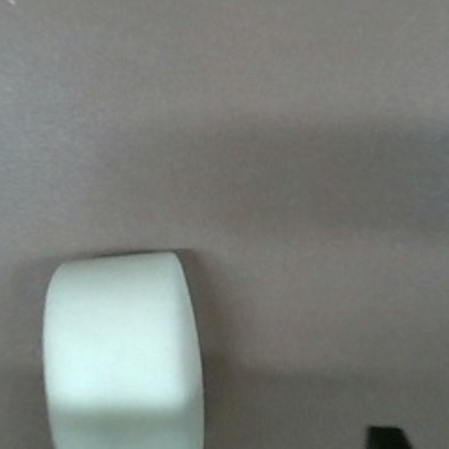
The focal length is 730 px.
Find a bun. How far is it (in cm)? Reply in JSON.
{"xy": [124, 376], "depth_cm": 16.5}
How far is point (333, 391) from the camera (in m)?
0.202
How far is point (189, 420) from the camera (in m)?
0.168
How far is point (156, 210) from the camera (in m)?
0.200
